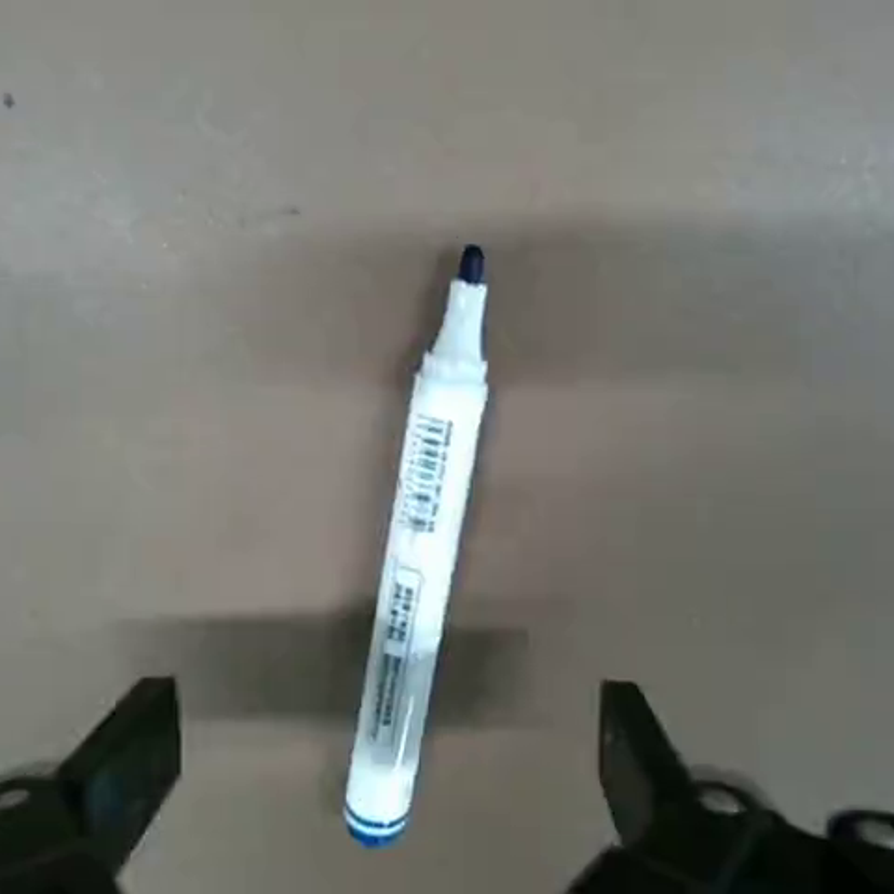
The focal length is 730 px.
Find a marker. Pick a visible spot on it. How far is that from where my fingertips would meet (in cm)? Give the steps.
Where the fingertips would meet: pixel (393, 691), depth ≈ 15.6 cm
Marker: pixel (447, 408), depth ≈ 14.8 cm
Ahead = object depth - fingertip depth = 14.8 - 15.6 = -0.8 cm
Right of the fingertips ≈ 1.2 cm
Down from the fingertips ≈ -6.1 cm
Straight-line distance = √(ahead² + right² + down²) = √((-0.8)² + 1.2² + (-6.1)²) = 6.3 cm
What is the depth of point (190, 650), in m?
0.168
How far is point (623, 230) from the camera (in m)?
0.147
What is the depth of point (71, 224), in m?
0.144
